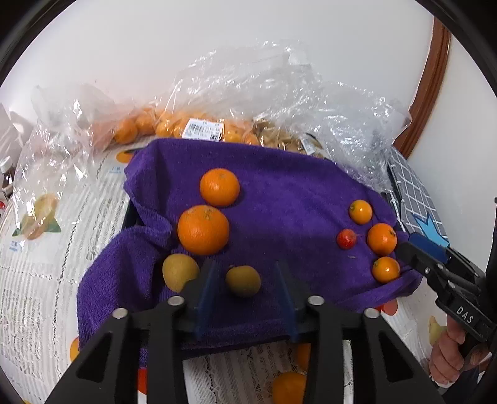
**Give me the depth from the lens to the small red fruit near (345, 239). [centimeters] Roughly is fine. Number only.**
19

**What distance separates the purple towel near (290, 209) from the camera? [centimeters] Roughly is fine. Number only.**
22

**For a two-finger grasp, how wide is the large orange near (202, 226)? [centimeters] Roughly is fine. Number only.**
4

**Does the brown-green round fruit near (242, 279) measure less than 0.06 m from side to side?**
yes

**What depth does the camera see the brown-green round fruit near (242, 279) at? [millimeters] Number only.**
126

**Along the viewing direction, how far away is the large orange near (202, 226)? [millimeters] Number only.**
136

